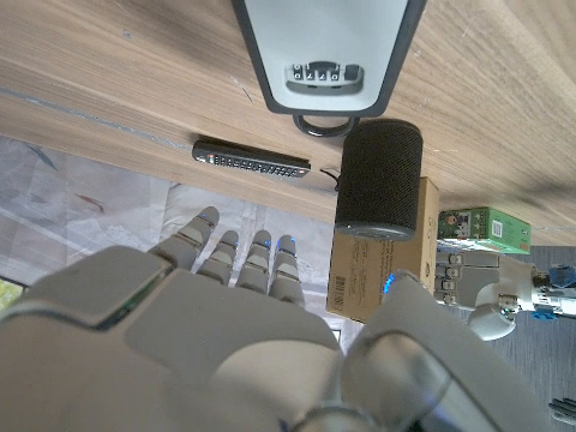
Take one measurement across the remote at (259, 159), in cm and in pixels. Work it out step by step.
True size ≈ 16.5 cm
Opposite edges: (194, 148), (310, 168)
Apparent size = √((310 - 194)² + (168 - 148)²) = 118 px
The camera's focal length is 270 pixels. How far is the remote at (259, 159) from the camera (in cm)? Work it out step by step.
Distance = focal length · true size / apparent size = 270 · 16.5 / 118 = 37.8 cm
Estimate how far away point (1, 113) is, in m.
0.41
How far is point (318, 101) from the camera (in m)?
0.18
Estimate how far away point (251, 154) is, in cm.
37.4
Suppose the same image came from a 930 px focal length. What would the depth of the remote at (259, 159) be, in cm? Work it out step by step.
Distance = focal length · true size / apparent size = 930 · 16.5 / 118 = 130.0 cm
